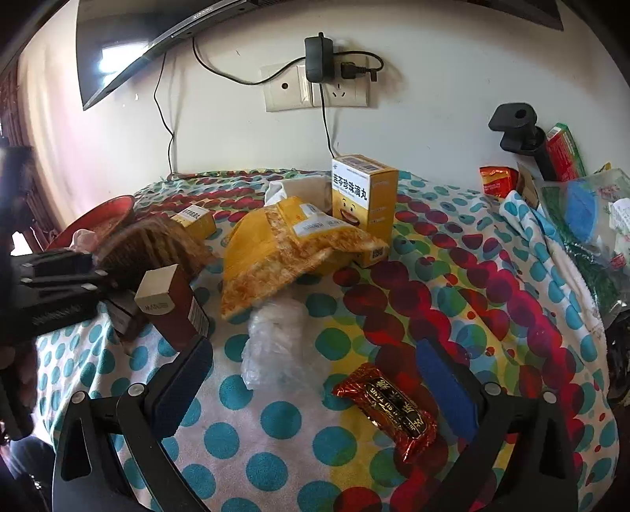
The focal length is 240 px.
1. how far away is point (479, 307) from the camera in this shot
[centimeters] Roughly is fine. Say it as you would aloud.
Sixteen centimetres
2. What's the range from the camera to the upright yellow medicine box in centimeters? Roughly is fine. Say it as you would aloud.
Seventeen centimetres
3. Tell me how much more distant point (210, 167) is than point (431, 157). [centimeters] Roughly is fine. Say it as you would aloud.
Fourteen centimetres
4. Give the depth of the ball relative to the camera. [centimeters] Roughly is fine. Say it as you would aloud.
Not in view
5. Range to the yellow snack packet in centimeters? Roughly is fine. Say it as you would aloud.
Sixteen centimetres
